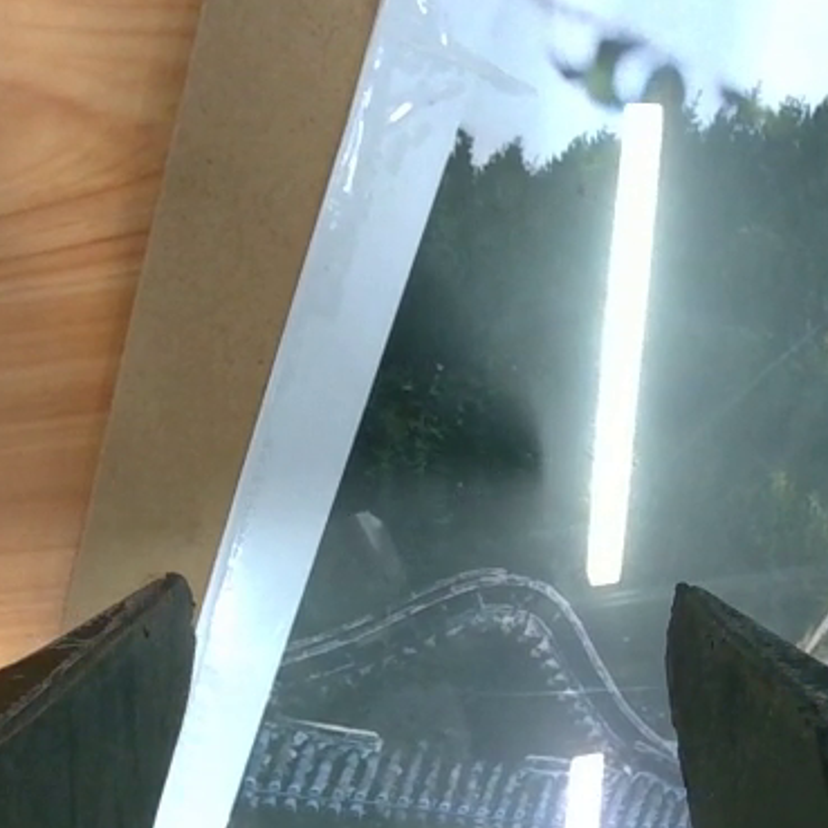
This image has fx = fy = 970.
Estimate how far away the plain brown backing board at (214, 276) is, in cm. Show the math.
Physical span ≈ 2.3 cm
Edge pixels: (147, 257), (293, 300)
Span in the image = √((293 - 147)² + (300 - 257)²) = 152 px
Depth = focal length × physical span / span in the image = 970 × 2.3 / 152 = 14.7 cm
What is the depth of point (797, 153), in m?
0.161
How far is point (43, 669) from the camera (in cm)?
10.4
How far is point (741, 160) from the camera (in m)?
0.159
